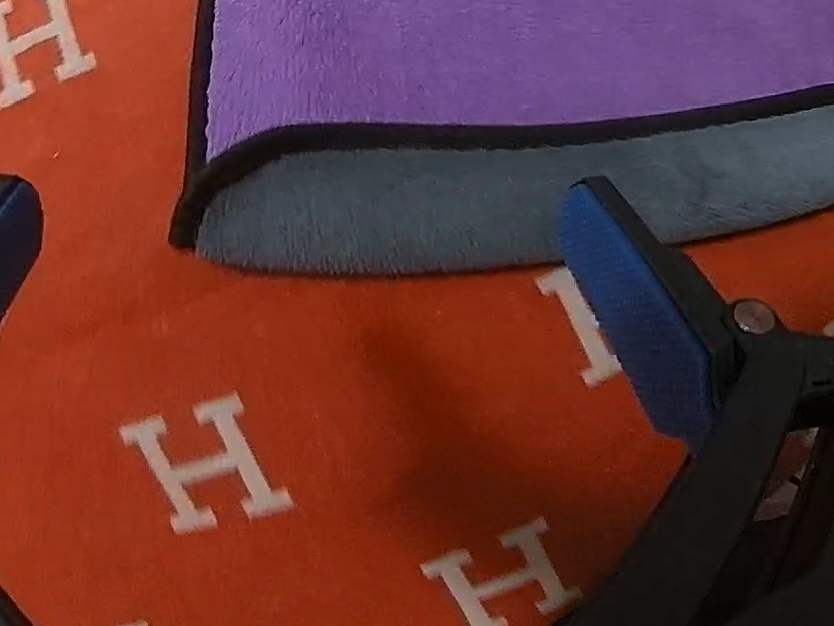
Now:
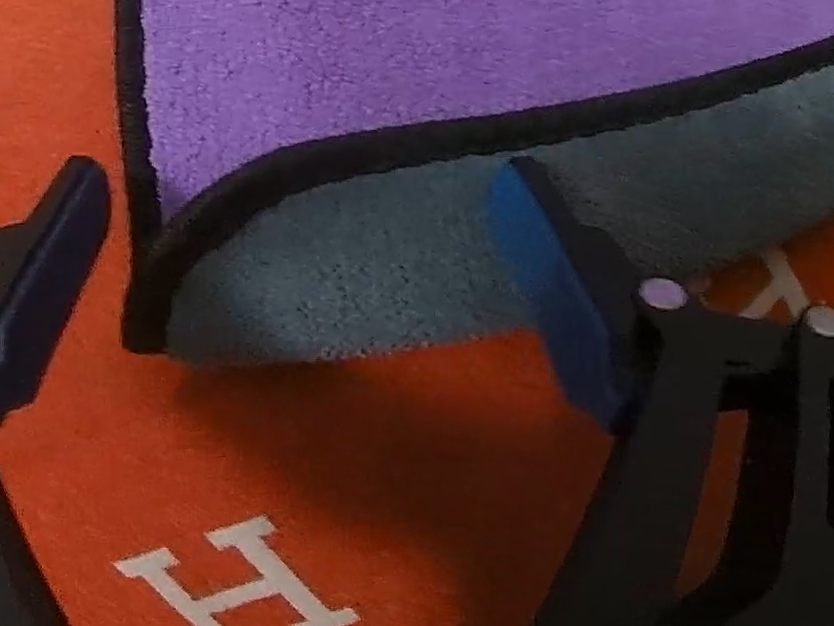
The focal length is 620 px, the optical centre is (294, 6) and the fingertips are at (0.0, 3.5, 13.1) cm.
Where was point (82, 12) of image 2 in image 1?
[171, 36]
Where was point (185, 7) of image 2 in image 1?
[240, 40]
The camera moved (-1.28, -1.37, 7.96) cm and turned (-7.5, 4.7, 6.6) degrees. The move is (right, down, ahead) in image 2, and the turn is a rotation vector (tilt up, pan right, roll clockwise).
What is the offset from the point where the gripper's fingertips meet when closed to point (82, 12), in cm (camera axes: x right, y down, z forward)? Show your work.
Match in image 1: (171, 36)
Lens distortion: small
Corrected for the turn = (171, 36) rotated by (7.5, -4.7, -6.6) degrees = (117, -28)
Parallax in y = -28 − 12 = -40 px
Pixels from centre = -28 − 6 = -34 px
Depth = (focal length × move down − pixels from centre × move ahead) ÷ parallax = (620 × (-1.37) − (-34) × 7.96) ÷ (-40) = (-849.4 − (-270.64)) ÷ (-40) = -578.76 ÷ (-40) = 14.5 cm
Right of the camera ≈ -5.1 cm
Down from the camera ≈ 0.2 cm
Offset = (right, down, depth) − fingertips = (-5.1, 0.2, 14.5) − (0.0, 3.5, 13.1) = (-5.1, -3.3, 1.4) cm
Between the fingers? no
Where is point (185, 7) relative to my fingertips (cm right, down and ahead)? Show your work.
Match in image 1: (240, 40)
Lens distortion: small
Corrected for the turn = (240, 40) rotated by (7.5, -4.7, -6.6) degrees = (188, -32)
Parallax in y = -32 − 7 = -39 px
Pixels from centre = -32 − 6 = -38 px
Depth = (focal length × move down − pixels from centre × move ahead) ÷ parallax = (620 × (-1.37) − (-38) × 7.96) ÷ (-39) = (-849.4 − (-302.48)) ÷ (-39) = -546.92 ÷ (-39) = 14.0 cm
Right of the camera = (x − centre x) × depth ÷ focal length = (185 − 294) × 14.0 ÷ 620 = -2.5 cm
Down from the camera = (y − centre y) × depth ÷ focal length = (7 − 6) × 14.0 ÷ 620 = 0.0 cm
Offset = (right, down, depth) − fingertips = (-2.5, 0.0, 14.0) − (0.0, 3.5, 13.1) = (-2.5, -3.5, 0.9) cm
Between the fingers? no
